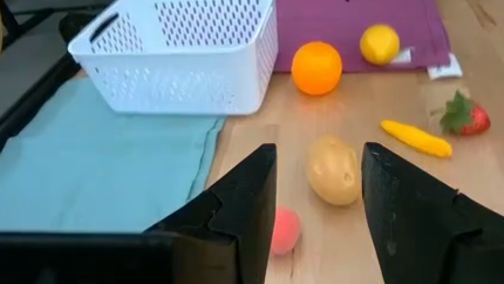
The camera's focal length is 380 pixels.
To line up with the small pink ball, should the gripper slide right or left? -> Left.
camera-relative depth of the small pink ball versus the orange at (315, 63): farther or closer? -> Closer.
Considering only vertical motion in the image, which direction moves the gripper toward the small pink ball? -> Down.
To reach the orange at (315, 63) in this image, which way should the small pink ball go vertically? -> Up.
